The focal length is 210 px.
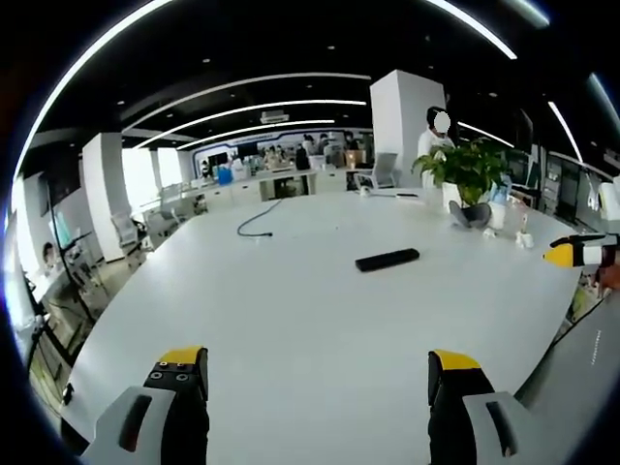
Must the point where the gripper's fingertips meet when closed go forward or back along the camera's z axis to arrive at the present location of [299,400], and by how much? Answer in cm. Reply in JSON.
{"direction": "forward", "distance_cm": 5.6}

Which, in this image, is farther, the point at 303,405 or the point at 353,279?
the point at 353,279

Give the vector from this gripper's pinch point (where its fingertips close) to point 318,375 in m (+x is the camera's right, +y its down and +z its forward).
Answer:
(-0.001, 0.098, 0.086)

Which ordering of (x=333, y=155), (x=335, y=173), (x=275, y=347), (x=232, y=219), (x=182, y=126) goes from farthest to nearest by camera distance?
1. (x=182, y=126)
2. (x=333, y=155)
3. (x=335, y=173)
4. (x=232, y=219)
5. (x=275, y=347)

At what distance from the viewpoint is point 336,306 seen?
32.1 centimetres

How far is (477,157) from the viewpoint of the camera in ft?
1.66

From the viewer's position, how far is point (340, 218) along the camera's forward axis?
719 mm

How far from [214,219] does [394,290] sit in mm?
895

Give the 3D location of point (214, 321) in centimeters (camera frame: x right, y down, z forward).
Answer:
(-18.0, 12.0, 29.9)

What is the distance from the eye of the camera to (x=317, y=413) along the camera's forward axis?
0.17m

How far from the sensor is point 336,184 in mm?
2819

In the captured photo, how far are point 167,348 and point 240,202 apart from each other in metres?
2.63

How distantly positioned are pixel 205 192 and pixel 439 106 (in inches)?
154.69

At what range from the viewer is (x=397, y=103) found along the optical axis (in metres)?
2.42

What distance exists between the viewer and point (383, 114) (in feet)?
9.54

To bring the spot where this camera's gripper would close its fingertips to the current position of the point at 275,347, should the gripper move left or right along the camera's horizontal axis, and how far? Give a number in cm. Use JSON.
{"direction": "left", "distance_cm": 5.9}

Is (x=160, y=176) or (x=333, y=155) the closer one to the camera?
(x=333, y=155)

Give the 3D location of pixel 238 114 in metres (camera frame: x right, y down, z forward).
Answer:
(-2.354, -3.876, 4.582)

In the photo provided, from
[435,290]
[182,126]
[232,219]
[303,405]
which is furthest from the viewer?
[182,126]

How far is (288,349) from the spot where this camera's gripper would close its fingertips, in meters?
0.16

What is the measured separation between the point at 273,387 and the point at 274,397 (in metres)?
0.01

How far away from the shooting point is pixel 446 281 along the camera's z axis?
343 millimetres

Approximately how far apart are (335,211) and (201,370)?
76.3 cm

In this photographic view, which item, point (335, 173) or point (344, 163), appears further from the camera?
point (344, 163)

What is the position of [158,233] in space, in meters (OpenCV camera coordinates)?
(-2.312, -0.231, 2.231)

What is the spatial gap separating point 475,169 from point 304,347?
707 mm

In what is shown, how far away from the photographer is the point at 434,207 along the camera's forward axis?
0.79 metres
